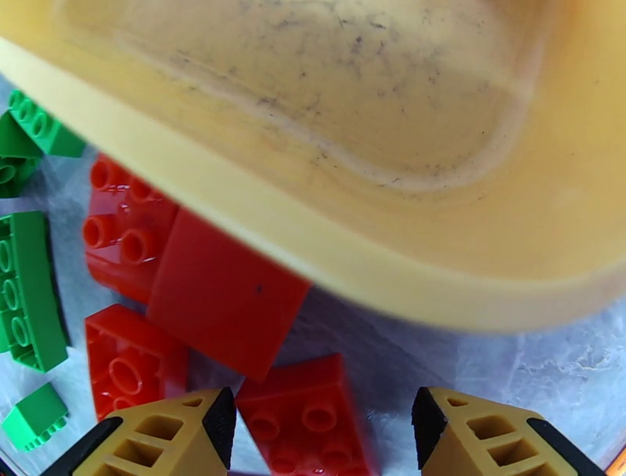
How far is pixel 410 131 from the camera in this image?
8.6cm

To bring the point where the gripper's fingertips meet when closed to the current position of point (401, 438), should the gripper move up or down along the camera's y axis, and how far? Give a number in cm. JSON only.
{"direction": "down", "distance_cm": 2.3}

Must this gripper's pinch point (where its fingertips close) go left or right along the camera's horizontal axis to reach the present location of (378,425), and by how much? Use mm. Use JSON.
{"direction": "right", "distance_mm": 18}

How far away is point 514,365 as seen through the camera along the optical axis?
0.096 meters

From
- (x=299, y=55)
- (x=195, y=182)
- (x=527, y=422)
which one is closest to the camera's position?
(x=195, y=182)

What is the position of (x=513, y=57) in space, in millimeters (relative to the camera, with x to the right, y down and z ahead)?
(62, -59, 79)

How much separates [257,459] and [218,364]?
0.046 meters

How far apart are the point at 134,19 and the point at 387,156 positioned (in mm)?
106

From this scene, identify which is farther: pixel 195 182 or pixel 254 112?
pixel 254 112

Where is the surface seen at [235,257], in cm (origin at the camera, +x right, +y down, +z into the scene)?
(-1.7, 0.3, 6.4)

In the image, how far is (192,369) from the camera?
102mm

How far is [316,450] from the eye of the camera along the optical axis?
3.08 inches

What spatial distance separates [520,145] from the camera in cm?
8.0

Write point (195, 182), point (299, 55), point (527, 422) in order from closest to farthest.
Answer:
point (195, 182), point (527, 422), point (299, 55)

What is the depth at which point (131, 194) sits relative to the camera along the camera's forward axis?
0.243 ft

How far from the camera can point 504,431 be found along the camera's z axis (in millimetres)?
62

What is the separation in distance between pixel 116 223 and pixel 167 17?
74 mm

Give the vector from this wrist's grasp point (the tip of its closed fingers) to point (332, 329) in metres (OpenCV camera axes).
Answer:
(0.001, -0.022, 0.008)

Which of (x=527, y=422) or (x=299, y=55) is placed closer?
(x=527, y=422)

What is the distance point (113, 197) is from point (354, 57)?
79 millimetres

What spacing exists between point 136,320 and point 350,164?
0.081m

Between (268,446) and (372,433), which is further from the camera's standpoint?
(372,433)

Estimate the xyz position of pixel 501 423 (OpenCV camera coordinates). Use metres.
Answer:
(0.046, 0.047, 0.065)

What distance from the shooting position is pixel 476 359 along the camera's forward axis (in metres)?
0.096

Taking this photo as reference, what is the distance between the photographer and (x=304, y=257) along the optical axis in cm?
2.8

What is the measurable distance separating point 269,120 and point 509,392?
0.407 ft

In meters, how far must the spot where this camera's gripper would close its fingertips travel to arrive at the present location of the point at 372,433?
0.028
